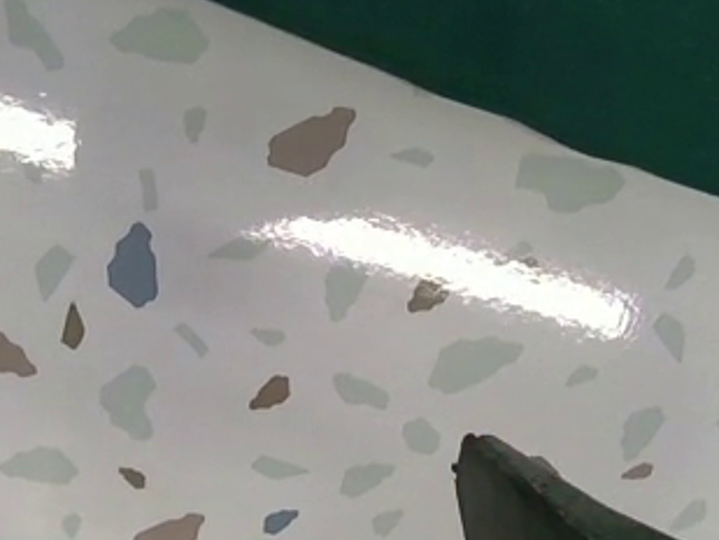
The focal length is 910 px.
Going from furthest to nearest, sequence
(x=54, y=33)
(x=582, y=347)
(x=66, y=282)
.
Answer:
(x=582, y=347) > (x=66, y=282) > (x=54, y=33)

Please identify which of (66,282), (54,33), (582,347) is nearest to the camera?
(54,33)

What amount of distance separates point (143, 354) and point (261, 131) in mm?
66

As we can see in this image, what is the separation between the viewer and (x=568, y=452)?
0.253m

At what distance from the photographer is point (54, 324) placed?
0.223m

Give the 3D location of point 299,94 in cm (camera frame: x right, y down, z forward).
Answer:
(-1.4, -4.0, 21.0)

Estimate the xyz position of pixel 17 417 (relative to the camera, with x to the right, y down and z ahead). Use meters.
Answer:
(-0.091, 0.039, 0.232)

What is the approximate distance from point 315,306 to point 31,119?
82 millimetres

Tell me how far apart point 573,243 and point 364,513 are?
0.307 ft

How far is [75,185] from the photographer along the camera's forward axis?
0.693 feet

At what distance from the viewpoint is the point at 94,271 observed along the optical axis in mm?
220

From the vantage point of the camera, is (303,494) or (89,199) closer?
(89,199)

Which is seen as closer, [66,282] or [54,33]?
[54,33]

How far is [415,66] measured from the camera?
208 millimetres

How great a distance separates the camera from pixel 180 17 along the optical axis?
20.1 centimetres

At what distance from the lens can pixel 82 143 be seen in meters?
0.208

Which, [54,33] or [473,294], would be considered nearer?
[54,33]

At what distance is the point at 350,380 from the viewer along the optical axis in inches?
9.37

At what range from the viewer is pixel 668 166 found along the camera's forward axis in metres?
0.223

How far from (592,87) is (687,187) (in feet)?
0.122

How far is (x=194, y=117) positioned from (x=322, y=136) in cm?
3.0

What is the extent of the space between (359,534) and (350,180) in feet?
0.339

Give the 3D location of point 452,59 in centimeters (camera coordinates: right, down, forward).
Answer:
(2.0, -4.7, 20.8)
